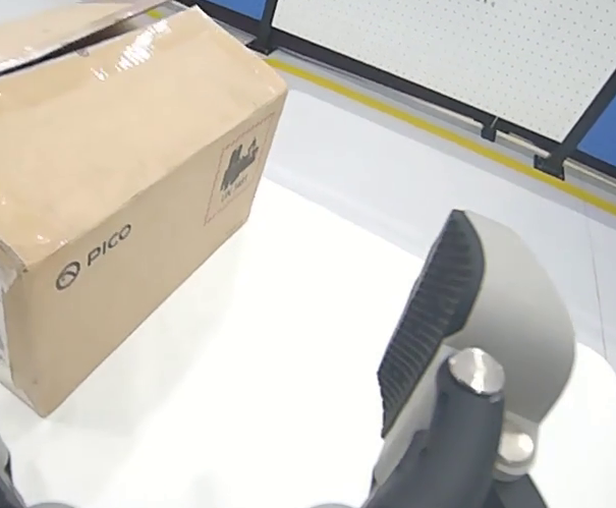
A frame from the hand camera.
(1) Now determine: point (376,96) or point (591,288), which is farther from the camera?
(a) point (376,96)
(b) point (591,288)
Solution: (a) point (376,96)
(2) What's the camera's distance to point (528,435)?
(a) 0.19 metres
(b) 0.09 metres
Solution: (b) 0.09 metres
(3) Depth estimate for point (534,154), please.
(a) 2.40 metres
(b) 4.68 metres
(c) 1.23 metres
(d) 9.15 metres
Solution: (a) 2.40 metres
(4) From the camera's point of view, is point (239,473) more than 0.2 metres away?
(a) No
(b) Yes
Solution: (b) Yes
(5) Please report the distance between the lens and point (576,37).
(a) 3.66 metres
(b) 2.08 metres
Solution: (b) 2.08 metres
